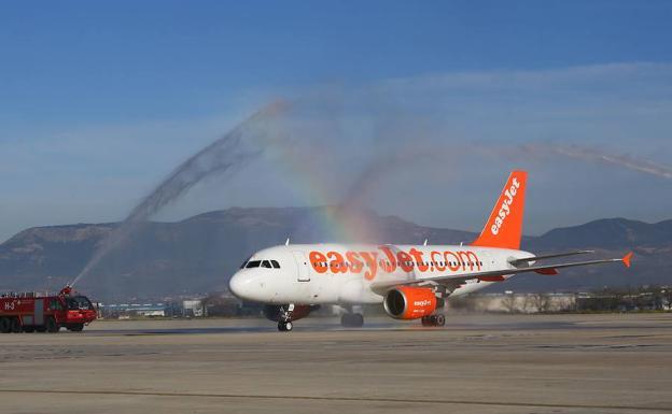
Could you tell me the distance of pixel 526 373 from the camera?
2553 cm

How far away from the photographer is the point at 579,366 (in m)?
27.4

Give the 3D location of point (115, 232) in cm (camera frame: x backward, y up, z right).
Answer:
(-6241, -135, -1154)

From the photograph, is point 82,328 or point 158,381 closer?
point 158,381

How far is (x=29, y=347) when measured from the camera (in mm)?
44062

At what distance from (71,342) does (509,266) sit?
33610 millimetres

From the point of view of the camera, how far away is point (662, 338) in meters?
41.1

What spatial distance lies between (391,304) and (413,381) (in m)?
36.2

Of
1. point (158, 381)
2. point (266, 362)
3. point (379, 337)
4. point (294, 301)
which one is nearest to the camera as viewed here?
point (158, 381)

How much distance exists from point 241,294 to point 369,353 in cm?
2307

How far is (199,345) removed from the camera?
42594 millimetres

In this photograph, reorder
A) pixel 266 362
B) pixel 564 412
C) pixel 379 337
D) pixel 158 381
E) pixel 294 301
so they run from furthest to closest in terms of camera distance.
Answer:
pixel 294 301 > pixel 379 337 > pixel 266 362 > pixel 158 381 > pixel 564 412

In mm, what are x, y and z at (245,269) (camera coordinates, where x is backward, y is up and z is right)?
(-57906, -3036, -4424)

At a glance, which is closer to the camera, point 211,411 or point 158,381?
point 211,411

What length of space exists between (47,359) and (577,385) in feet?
59.8

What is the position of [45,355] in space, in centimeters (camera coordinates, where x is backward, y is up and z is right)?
(-3794, -473, -924)

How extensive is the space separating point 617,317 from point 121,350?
137ft

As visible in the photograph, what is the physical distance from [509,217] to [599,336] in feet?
113

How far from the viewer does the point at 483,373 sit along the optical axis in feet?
84.7

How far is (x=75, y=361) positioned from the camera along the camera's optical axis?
110ft

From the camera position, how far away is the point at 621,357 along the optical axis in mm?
30219

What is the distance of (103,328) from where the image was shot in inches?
2913
